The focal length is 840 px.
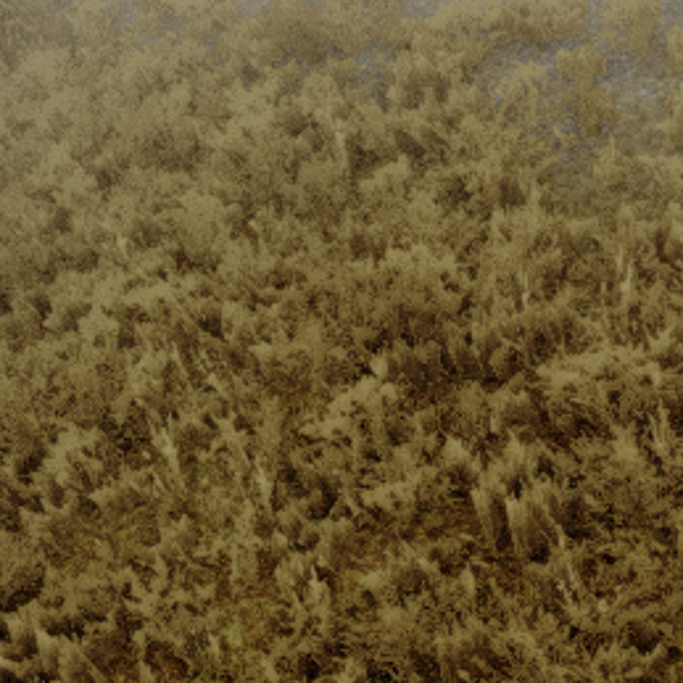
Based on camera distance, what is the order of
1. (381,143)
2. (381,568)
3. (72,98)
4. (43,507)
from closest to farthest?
1. (381,568)
2. (43,507)
3. (381,143)
4. (72,98)

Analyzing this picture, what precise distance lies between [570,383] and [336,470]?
4.24ft

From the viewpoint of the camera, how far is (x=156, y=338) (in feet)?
19.7

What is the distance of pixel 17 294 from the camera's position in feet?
22.3

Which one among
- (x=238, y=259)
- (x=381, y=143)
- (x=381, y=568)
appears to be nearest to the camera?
(x=381, y=568)

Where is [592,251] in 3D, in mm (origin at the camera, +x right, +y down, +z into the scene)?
(1617, -627, 5827)

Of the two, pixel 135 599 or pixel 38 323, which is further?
pixel 38 323

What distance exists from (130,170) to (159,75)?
232cm

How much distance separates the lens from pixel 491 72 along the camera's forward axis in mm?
7364

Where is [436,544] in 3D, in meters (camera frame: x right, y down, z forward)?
(0.43, 0.97, 4.44)

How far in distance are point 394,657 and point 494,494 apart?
0.99 meters

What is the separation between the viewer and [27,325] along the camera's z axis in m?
6.61

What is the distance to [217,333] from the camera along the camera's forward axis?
6.16 meters

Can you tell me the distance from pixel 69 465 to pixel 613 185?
4123 mm

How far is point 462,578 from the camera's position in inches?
166

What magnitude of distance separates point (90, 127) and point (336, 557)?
5.42m

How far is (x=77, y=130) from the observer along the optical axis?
801cm

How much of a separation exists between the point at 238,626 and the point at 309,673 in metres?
0.47

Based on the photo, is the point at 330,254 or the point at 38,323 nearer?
the point at 330,254

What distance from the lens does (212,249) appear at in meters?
6.47

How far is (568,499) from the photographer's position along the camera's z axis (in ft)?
14.3

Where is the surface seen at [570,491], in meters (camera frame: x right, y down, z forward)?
(1.05, 0.68, 4.32)

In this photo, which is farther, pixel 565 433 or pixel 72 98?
pixel 72 98
